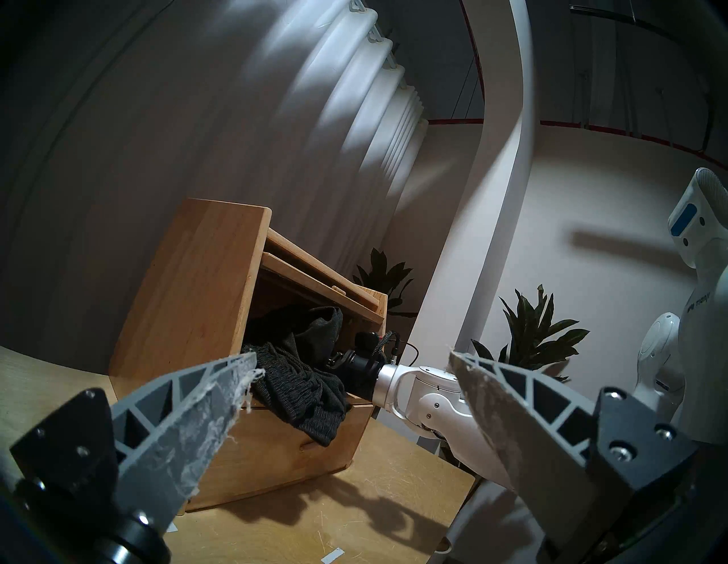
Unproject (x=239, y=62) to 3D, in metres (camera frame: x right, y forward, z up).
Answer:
(-0.491, 0.995, 0.894)

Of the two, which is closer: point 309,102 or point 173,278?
point 173,278

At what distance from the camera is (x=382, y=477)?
58.7 centimetres

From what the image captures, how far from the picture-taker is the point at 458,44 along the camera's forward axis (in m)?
2.630

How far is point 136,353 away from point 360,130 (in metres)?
1.730

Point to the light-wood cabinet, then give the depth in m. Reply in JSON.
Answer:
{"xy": [189, 295], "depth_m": 0.375}

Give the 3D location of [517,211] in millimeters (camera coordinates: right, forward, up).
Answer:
(1020, 1698, 440)

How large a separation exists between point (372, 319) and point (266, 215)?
0.338 meters

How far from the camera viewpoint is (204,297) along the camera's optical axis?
0.352 metres

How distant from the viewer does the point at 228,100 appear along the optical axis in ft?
3.323

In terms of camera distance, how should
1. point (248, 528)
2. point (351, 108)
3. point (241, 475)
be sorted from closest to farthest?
1. point (248, 528)
2. point (241, 475)
3. point (351, 108)

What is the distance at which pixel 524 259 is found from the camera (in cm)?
169.3

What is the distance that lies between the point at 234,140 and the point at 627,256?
2.255 m

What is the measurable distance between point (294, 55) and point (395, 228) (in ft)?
4.556

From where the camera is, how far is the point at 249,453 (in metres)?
0.345

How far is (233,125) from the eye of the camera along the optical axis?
1.061m

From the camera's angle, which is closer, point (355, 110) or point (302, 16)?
point (302, 16)

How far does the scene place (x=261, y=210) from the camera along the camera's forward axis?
0.356 m
